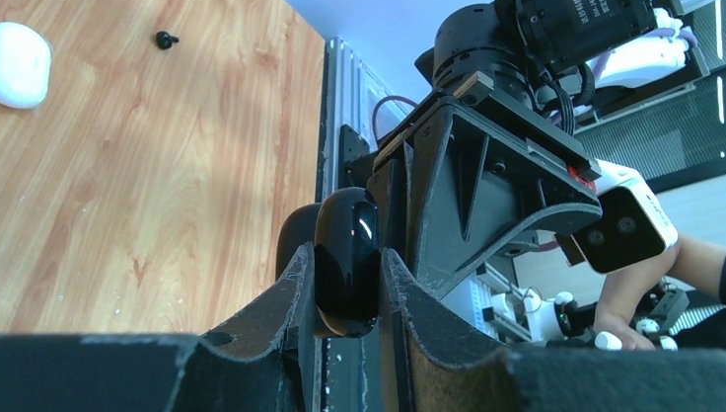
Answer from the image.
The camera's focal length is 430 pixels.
(1) how far away is the surface at <14, 267> from the camera in this shot
Round it. Write numbers in words.
Solution: Twenty-eight centimetres.
(2) Quick check: how far is the surface at <571, 229> from the surface at <112, 19>? Round it. Write numbers in words.
Solution: Forty-four centimetres.
(3) Please report the distance between the lens and the surface at <366, 270>. Round it. Write numbers in words.
Solution: Fourteen centimetres.
(4) Say the depth of the surface at <112, 19>. Round it. Write numbers in words.
Solution: Forty centimetres.
(5) Looking at this photo, what's the depth of the surface at <609, 76>? Round it. Write numbers in words.
Solution: Thirty-seven centimetres.
(6) Compute the depth of the surface at <571, 229> in camera coordinates. Round it. Write numbers in words.
Solution: Twenty-one centimetres.
(7) Give me the direct distance from the surface at <487, 218> to the surface at <14, 267>. Round it. Write numbers in words.
Solution: Thirty centimetres.
